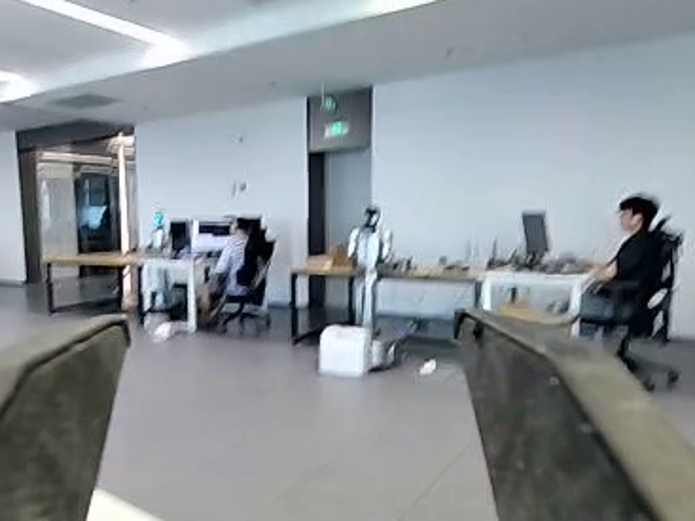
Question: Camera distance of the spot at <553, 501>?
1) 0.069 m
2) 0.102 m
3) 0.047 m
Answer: 1

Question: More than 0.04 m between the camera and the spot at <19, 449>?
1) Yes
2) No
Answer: 1

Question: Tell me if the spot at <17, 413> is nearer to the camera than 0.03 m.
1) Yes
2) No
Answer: 2

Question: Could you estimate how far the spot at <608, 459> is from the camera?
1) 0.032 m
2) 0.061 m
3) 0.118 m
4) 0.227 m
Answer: 2

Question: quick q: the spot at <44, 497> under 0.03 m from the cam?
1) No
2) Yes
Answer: 1

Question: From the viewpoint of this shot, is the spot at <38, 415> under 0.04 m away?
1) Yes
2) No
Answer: 2

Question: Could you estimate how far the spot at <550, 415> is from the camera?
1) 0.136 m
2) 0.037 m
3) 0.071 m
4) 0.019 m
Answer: 3

